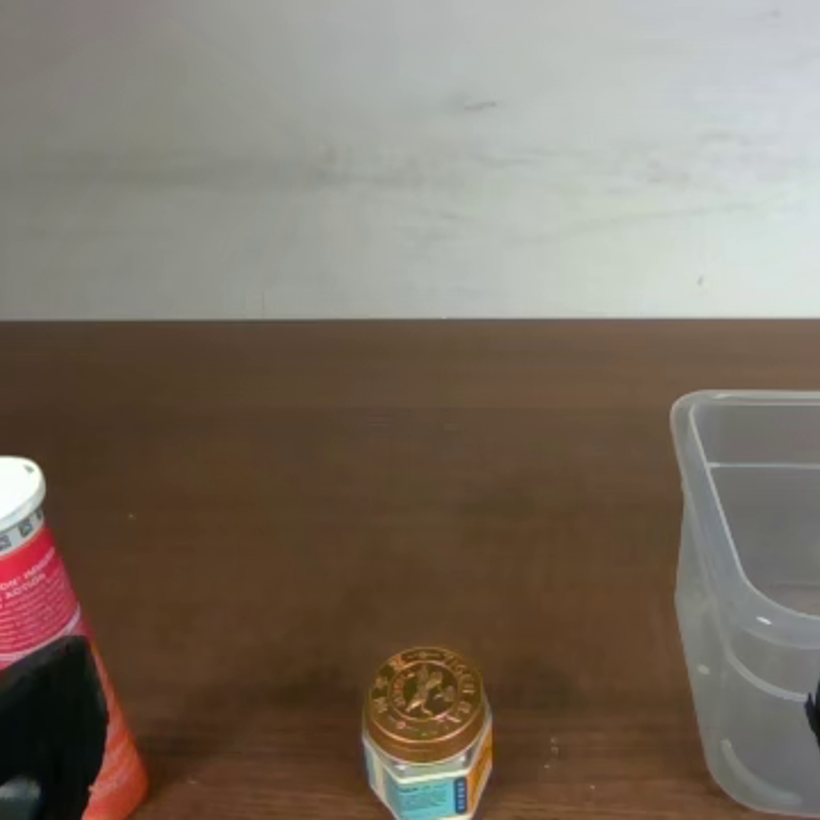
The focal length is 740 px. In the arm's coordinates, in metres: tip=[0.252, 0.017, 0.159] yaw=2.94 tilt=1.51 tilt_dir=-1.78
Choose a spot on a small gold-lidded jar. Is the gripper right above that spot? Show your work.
Small gold-lidded jar: at (427, 707)
Where the gripper would land: below the picture
Gap right in the picture ≈ -0.015 m
Gap up in the picture ≈ 0.094 m
Picture right, in the arm's axes = (cos(yaw), sin(yaw)) = (cos(2.94), sin(2.94)) = (-0.980, 0.200)
Picture up, in the arm's axes = (-sin(yaw), cos(yaw)) = (-0.200, -0.980)
Move = gap right × picture right + gap up × picture up = -0.015 × (-0.980, 0.200) + 0.094 × (-0.200, -0.980) = (-0.004, -0.095) m
New position = tip + move = (0.252, 0.017) + (-0.004, -0.095) = (0.248, -0.078) m
Distance to move = √((-0.004)² + (-0.095)²) = 0.095 m
Lined up (within 0.02 m)? 0.095 ≥ 0.02, so no
